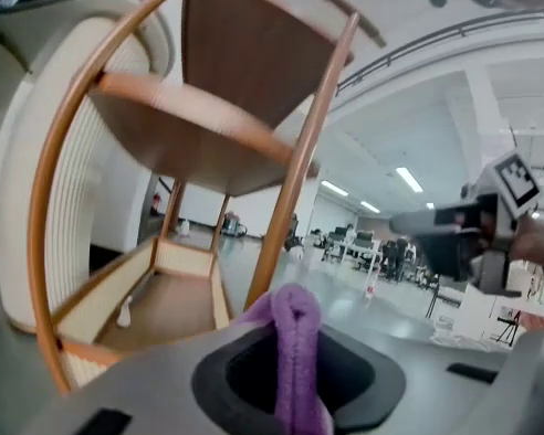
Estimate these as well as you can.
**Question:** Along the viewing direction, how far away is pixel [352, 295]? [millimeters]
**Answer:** about 1120mm

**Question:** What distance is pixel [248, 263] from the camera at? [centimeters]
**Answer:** about 137.4cm

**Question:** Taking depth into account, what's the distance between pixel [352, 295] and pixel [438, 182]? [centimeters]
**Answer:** about 396.3cm

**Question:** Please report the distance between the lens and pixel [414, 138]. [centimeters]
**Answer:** about 214.0cm

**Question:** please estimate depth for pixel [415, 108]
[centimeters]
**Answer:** about 163.0cm

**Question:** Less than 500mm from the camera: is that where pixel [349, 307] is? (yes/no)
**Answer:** no

